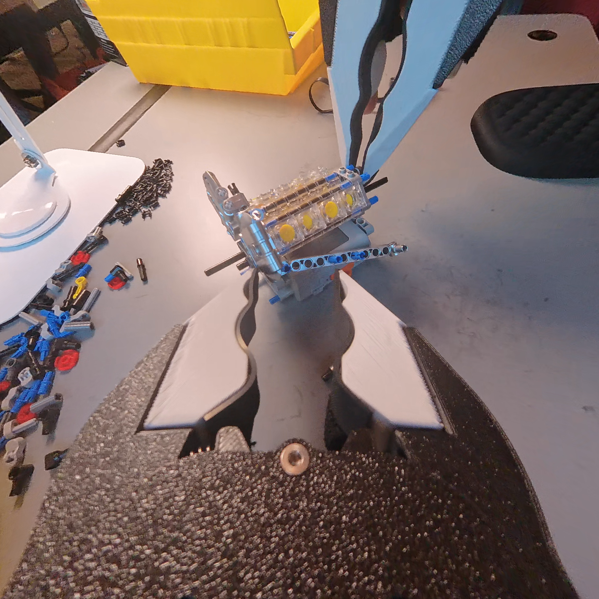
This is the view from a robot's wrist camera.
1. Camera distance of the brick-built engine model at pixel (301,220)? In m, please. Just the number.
0.148
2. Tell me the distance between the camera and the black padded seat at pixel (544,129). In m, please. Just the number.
0.237
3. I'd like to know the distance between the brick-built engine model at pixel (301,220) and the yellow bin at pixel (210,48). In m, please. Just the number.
0.344
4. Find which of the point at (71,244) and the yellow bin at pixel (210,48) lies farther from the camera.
yellow bin at pixel (210,48)
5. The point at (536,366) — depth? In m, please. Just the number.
0.161
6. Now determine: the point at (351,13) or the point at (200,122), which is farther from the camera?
point at (200,122)
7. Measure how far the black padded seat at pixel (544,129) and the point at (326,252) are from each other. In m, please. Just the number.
0.262
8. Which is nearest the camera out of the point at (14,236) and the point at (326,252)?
point at (326,252)
